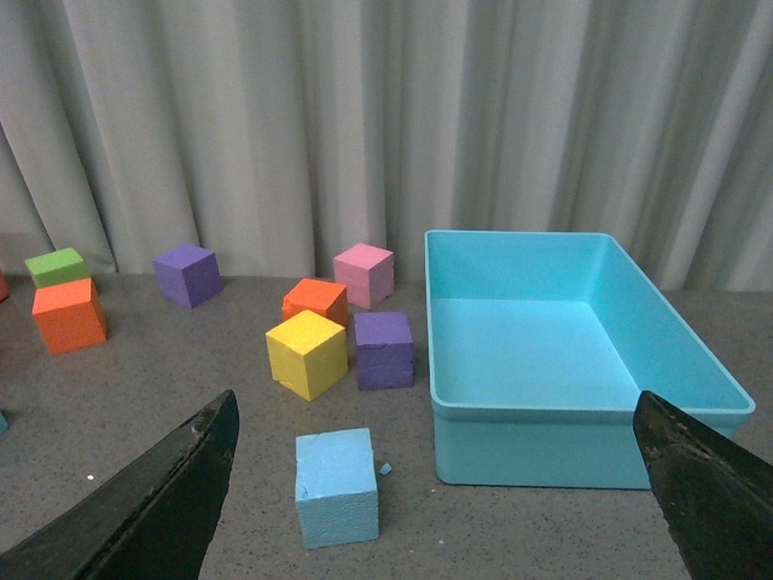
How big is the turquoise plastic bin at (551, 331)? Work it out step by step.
Actual size ≈ 28.0 cm
Opposite edges: (429, 357), (720, 363)
Apparent size = √((720 - 429)² + (363 - 357)²) = 291 px
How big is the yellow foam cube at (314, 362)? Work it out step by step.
Actual size ≈ 8.3 cm
Opposite edges: (289, 320), (329, 387)
Apparent size = √((329 - 289)² + (387 - 320)²) = 78 px
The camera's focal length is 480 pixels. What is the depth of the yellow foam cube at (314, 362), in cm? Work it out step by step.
Depth = focal length × actual size / apparent size = 480 × 8.3 / 78 = 51.1 cm
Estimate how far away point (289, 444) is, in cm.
44.9
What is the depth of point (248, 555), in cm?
35.8
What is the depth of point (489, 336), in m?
0.591
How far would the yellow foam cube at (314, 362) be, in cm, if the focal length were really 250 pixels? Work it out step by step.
Depth = focal length × actual size / apparent size = 250 × 8.3 / 78 = 26.6 cm
